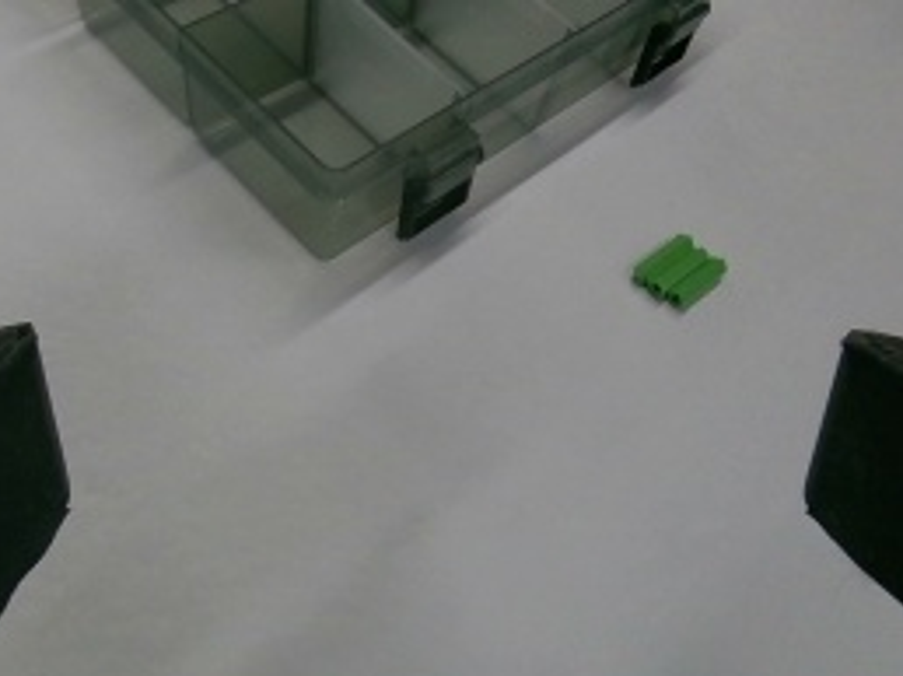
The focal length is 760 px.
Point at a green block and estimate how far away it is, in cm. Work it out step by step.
Position in the image: (680, 271)
Opposite edges: (652, 253), (707, 290)
Size in pixels = √((707 - 652)² + (290 - 253)²) = 66 px
Real size ≈ 2.1 cm
Depth = focal length · real size / size in pixels = 760 · 2.1 / 66 = 24.2 cm
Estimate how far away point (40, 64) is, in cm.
24.4
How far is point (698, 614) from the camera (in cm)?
19.7
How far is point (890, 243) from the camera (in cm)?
26.6
